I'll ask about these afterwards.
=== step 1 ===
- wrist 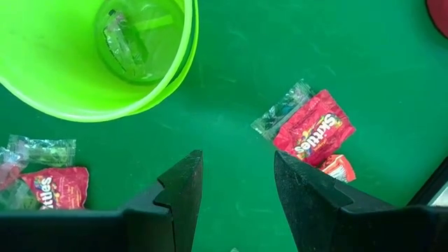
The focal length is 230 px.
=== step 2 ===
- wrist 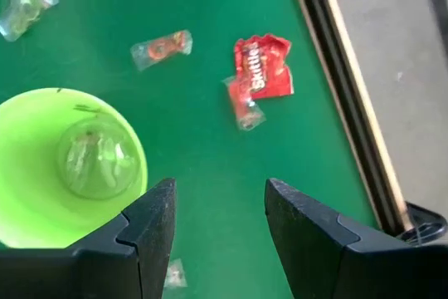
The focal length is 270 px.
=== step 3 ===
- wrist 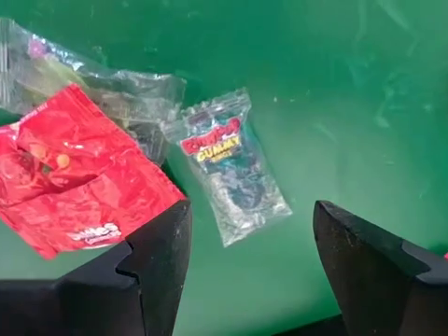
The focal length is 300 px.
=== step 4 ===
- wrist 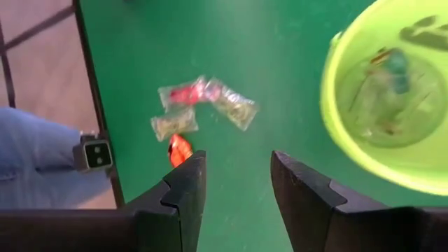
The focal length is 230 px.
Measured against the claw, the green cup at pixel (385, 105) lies right.
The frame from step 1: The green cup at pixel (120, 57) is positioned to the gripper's left.
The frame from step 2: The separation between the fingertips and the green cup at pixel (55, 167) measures 29.4cm.
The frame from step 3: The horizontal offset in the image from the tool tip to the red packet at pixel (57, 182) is 8.6cm left.
